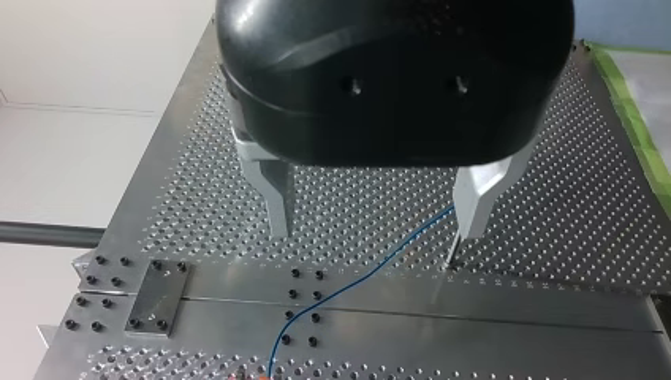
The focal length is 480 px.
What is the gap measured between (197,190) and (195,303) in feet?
0.614

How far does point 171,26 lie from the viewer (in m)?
1.578

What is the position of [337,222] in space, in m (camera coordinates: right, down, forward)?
(-0.004, 0.024, 0.666)

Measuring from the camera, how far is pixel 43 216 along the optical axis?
149.7 cm

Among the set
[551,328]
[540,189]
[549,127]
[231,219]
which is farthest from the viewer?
[549,127]

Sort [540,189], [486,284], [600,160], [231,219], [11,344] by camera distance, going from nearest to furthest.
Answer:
[486,284] → [231,219] → [540,189] → [600,160] → [11,344]

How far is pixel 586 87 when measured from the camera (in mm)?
931

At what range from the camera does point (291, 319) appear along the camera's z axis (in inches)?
22.03

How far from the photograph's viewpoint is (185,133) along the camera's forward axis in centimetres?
77.7

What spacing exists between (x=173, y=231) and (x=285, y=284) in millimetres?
172

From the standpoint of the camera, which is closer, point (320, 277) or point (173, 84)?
point (320, 277)

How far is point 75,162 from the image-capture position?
1.662m

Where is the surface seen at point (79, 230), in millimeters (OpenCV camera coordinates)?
(-361, 35, 668)

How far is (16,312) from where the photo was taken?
1.333 metres

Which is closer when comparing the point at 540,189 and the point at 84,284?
the point at 84,284

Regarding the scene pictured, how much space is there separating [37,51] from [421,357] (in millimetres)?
1778

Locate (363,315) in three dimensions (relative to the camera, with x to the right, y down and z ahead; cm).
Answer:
(2.6, 13.1, 56.8)

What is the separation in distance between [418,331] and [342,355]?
0.093m

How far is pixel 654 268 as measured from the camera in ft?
2.094

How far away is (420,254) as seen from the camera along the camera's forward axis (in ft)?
2.085

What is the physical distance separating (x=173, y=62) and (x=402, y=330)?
1.450 meters

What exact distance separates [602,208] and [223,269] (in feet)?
1.795
